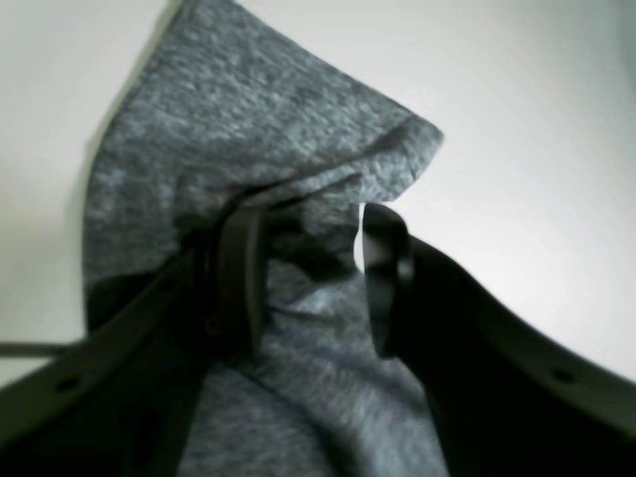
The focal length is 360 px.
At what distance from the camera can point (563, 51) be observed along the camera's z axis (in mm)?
144

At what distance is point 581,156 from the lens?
144 millimetres

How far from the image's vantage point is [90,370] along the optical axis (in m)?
0.056

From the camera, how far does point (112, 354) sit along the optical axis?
6.1 centimetres
